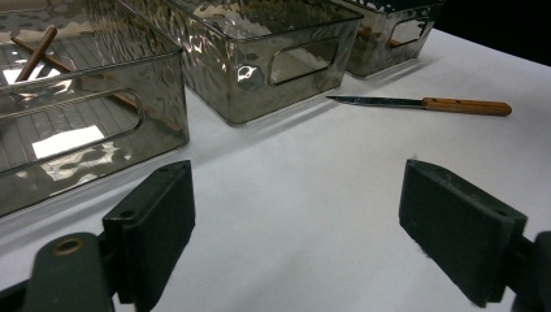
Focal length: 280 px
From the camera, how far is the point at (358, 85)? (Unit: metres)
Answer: Measured from the camera, the point at (358, 85) is 0.331 metres away.
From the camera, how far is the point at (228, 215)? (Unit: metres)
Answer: Measured from the camera, the point at (228, 215) is 0.180 metres away.
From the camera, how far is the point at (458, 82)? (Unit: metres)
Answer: Measured from the camera, the point at (458, 82) is 0.369 metres away.
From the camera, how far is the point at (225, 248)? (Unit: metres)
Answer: Measured from the camera, the point at (225, 248) is 0.163 metres away.
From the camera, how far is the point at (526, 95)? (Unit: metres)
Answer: Measured from the camera, the point at (526, 95) is 0.362 metres away.
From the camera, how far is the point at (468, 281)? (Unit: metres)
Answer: Measured from the camera, the point at (468, 281) is 0.071 metres away.
